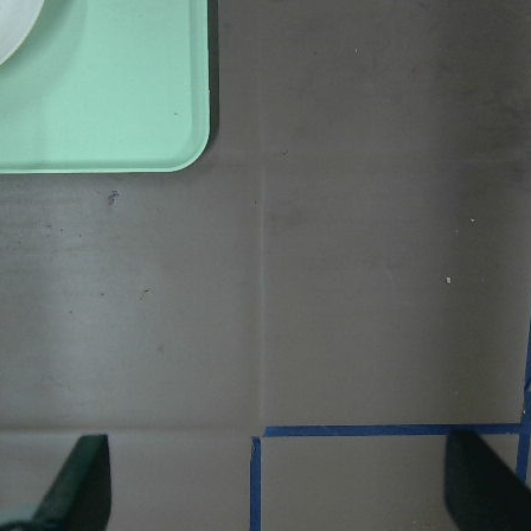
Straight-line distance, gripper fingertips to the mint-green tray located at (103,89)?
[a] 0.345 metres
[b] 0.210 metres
[a] 0.345 metres
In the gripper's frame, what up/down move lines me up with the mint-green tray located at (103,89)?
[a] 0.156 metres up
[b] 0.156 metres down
[a] 0.156 metres up
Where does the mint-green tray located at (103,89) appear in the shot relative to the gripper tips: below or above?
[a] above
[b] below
[a] above
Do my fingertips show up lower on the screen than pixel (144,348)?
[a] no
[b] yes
[b] yes
